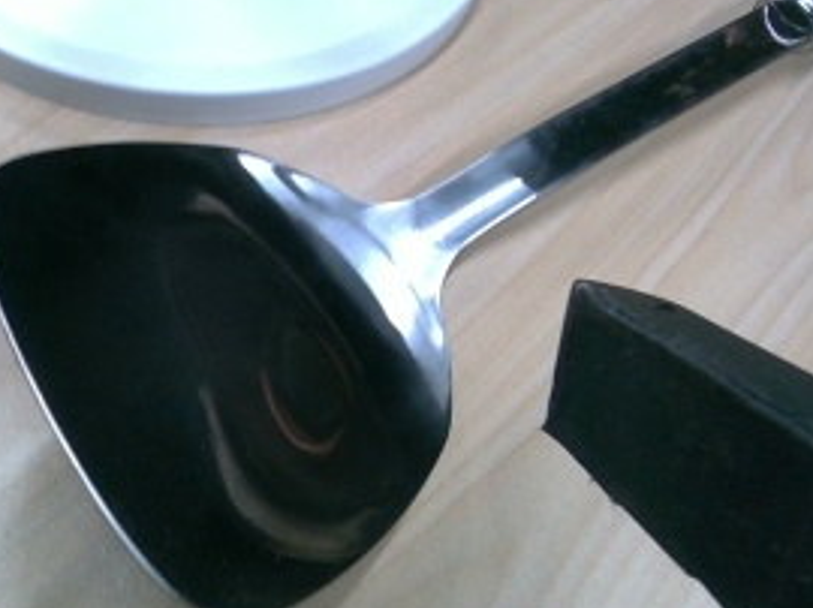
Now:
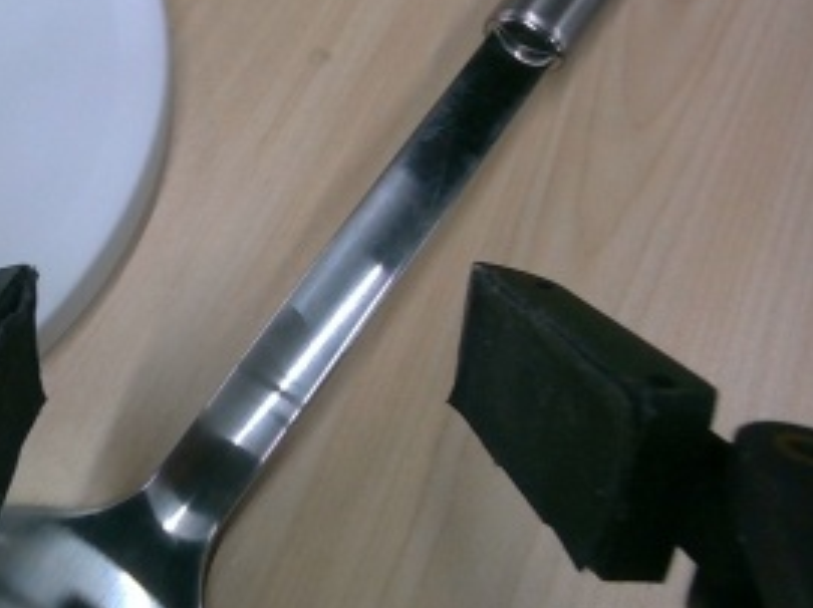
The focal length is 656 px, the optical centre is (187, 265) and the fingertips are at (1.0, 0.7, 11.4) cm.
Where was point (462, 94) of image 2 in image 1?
[723, 40]
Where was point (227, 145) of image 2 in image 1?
[515, 25]
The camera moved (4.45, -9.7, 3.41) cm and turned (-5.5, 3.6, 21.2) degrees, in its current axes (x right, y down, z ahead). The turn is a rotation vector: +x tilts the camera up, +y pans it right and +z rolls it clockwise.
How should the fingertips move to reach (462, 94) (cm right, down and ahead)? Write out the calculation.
Same point in image 1: (723, 40)
Lens distortion: small
Corrected for the turn = (723, 40) rotated by (5.5, -3.6, -21.2) degrees = (556, -196)
Disparity in y = -196 - 94 = -290 px
Pixels from centre = -196 - 265 = -461 px
Depth = (focal length * move down - pixels from centre * move ahead) / disparity = (656 * (-9.7) - (-461) * 3.41) / (-290) = (-6363.2 - (-1572.01)) / (-290) = -4791.19 / (-290) = 16.5 cm
Right of the camera = (x - centre x) * depth / focal length = (462 - 187) * 16.5 / 656 = 6.9 cm
Down from the camera = (y - centre y) * depth / focal length = (94 - 265) * 16.5 / 656 = -4.3 cm
Offset = (right, down, depth) - fingertips = (6.9, -4.3, 16.5) - (1.0, 0.7, 11.4) = (5.9, -5.0, 5.1) cm
Between the fingers? no
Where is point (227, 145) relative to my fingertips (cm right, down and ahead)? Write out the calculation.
Same point in image 1: (515, 25)
Lens distortion: small
Corrected for the turn = (515, 25) rotated by (5.5, -3.6, -21.2) degrees = (359, -140)
Disparity in y = -140 - 145 = -285 px
Pixels from centre = -140 - 265 = -405 px
Depth = (focal length * move down - pixels from centre * move ahead) / disparity = (656 * (-9.7) - (-405) * 3.41) / (-285) = (-6363.2 - (-1381.05)) / (-285) = -4982.15 / (-285) = 17.5 cm
Right of the camera = (x - centre x) * depth / focal length = (227 - 187) * 17.5 / 656 = 1.1 cm
Down from the camera = (y - centre y) * depth / focal length = (145 - 265) * 17.5 / 656 = -3.2 cm
Offset = (right, down, depth) - fingertips = (1.1, -3.2, 17.5) - (1.0, 0.7, 11.4) = (0.1, -3.9, 6.1) cm
Between the fingers? no
